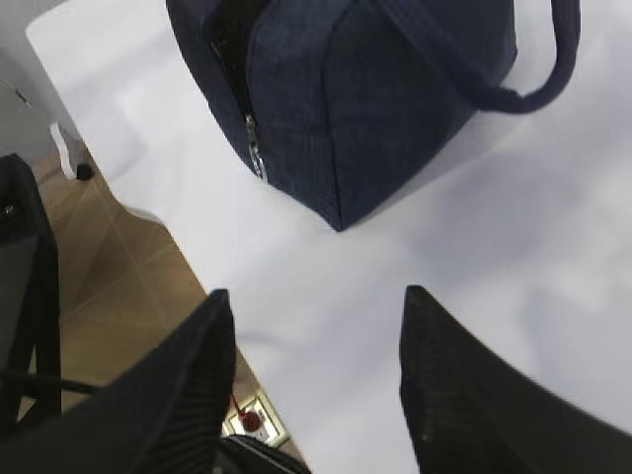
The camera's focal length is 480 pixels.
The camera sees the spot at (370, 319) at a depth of thirty-three centimetres.
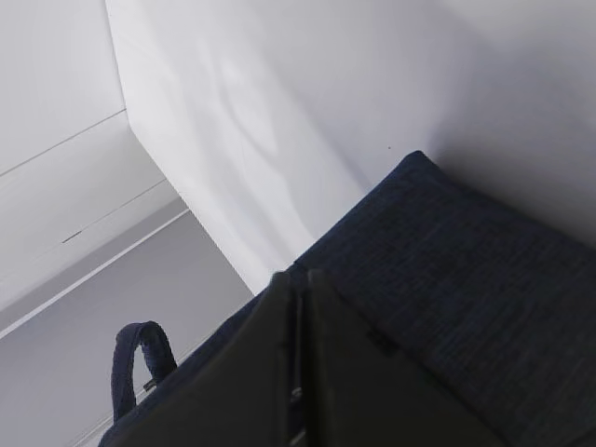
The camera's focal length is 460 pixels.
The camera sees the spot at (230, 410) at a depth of six centimetres.
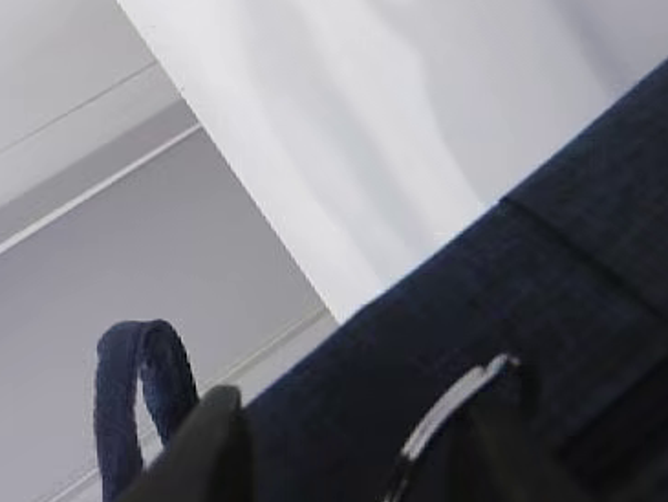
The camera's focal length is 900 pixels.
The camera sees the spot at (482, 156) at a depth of thirty-seven centimetres.
